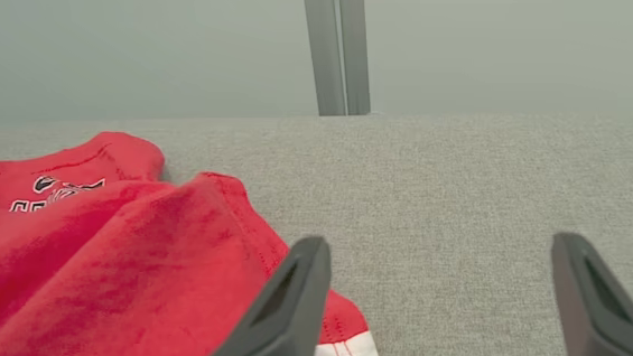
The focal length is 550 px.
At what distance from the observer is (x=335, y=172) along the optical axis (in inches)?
14.60

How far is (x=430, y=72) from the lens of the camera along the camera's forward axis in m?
0.745

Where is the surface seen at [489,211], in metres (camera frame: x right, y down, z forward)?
(0.101, 0.019, 0.315)

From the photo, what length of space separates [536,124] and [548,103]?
34.0 cm

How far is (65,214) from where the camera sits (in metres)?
0.237

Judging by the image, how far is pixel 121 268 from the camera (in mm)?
213

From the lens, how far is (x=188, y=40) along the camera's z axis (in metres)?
0.769

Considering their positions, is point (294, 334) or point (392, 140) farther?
point (392, 140)

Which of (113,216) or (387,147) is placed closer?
(113,216)

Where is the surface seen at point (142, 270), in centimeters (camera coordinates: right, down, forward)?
(-6.4, 3.5, 21.7)

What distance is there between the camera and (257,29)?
747mm

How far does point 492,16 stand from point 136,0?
0.453 m

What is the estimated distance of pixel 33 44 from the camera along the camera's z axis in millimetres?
806

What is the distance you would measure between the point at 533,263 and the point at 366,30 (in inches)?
20.63

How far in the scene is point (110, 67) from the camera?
2.642ft

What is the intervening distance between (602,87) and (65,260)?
0.704m

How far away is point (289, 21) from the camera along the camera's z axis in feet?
2.413

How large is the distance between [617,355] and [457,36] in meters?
0.694

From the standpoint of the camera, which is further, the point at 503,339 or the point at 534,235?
the point at 534,235

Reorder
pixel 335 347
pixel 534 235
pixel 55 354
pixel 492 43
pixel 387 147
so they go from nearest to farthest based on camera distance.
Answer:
pixel 55 354 → pixel 335 347 → pixel 534 235 → pixel 387 147 → pixel 492 43

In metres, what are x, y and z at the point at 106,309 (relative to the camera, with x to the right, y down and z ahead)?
(-0.072, 0.046, 0.205)

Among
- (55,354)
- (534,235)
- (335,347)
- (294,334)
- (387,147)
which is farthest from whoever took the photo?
(387,147)
